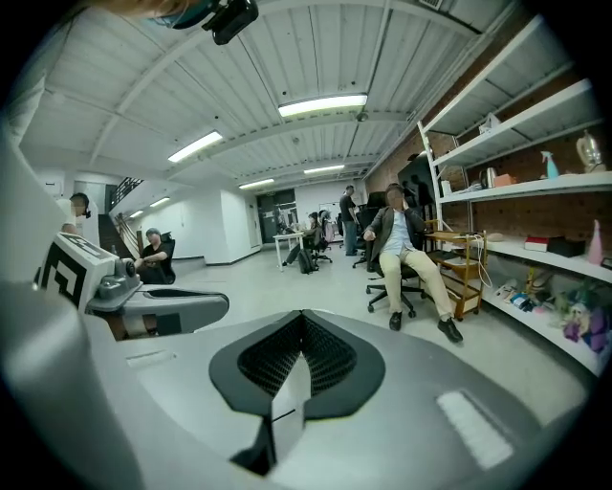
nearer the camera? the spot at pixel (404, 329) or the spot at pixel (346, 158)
spot at pixel (404, 329)
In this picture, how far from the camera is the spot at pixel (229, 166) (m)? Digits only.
3.56
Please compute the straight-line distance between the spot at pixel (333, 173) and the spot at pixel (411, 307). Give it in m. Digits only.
4.57
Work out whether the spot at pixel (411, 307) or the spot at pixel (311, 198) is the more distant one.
spot at pixel (311, 198)
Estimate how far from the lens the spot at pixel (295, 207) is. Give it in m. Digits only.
5.09
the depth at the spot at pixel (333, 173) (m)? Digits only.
4.58
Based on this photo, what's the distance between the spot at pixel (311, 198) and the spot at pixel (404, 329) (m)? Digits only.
4.70
